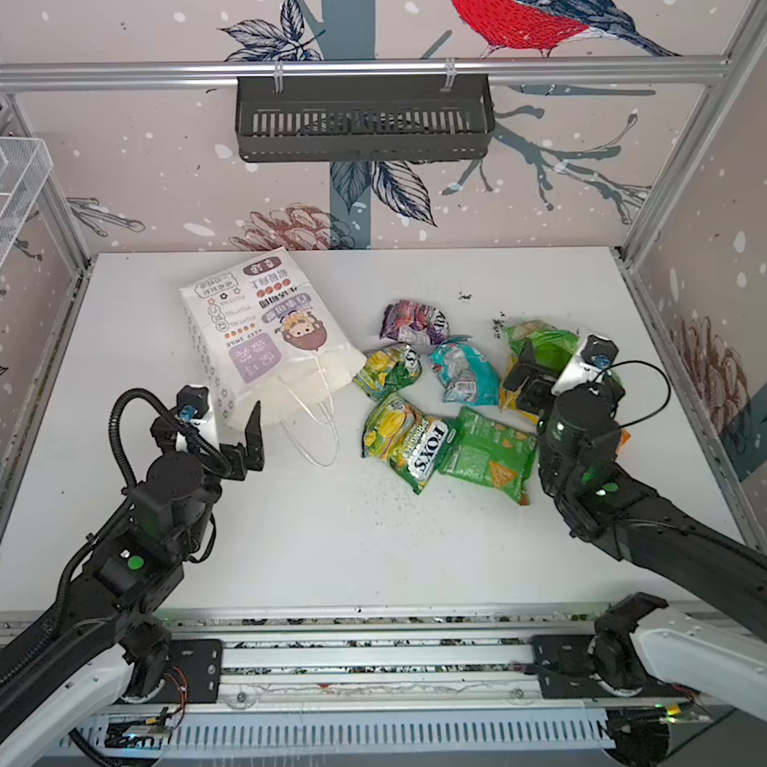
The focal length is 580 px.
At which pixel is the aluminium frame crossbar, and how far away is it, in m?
(443, 75), 0.917 m
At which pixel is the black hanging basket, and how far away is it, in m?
(274, 122), 0.950 m
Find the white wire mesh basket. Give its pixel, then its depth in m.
(8, 173), 0.933 m
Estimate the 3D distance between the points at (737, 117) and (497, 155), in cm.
39.0
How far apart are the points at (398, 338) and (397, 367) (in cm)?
9.5
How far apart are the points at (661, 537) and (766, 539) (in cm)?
51.6
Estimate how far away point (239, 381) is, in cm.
91.5
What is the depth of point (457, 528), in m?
0.865
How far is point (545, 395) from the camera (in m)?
0.744
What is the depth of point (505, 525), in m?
0.870
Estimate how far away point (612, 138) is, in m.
1.068
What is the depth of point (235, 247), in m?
1.255
